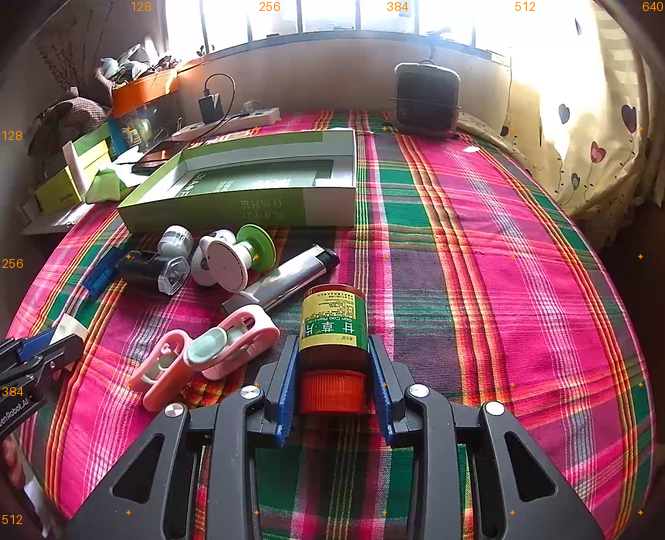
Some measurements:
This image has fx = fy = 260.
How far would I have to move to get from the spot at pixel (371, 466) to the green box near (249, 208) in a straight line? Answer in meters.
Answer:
0.187
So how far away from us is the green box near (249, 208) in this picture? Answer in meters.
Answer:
0.187
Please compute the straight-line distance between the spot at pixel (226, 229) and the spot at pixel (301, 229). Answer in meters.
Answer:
0.066
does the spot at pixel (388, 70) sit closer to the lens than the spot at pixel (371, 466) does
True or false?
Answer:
False
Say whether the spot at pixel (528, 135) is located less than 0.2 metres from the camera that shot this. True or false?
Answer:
False
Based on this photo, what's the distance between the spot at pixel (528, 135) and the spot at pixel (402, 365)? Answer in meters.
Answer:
0.647
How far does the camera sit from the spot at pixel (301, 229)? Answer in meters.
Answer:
0.196
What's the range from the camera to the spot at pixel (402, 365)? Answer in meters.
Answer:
0.091
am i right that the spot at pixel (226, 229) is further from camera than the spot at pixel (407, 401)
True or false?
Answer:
True
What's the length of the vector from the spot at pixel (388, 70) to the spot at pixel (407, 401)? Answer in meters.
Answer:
0.650
